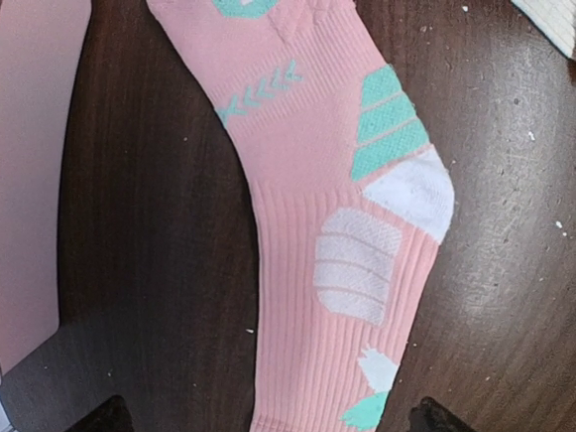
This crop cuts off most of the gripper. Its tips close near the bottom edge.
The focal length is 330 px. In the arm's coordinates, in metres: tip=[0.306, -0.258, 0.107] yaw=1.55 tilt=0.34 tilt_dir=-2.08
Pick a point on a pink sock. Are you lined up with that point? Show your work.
Pink sock: pixel (352, 189)
Where the gripper would land: (321, 306)
Gap right in the picture ~ 0.014 m
Gap up in the picture ~ 0.063 m
Picture right, in the arm's axes = (cos(yaw), sin(yaw)) = (cos(1.55), sin(1.55)) = (0.021, 1.000)
Picture up, in the arm's axes = (-sin(yaw), cos(yaw)) = (-1.000, 0.021)
Move = gap right * picture right + gap up * picture up = 0.014 * (0.021, 1.000) + 0.063 * (-1.000, 0.021) = (-0.063, 0.015) m
Target = tip + move = (0.306, -0.258) + (-0.063, 0.015) = (0.243, -0.243) m
Length of the move = sqrt((-0.063)**2 + 0.015**2) = 0.065 m
Lined up (within 0.02 m)? 0.065 >= 0.02, so no
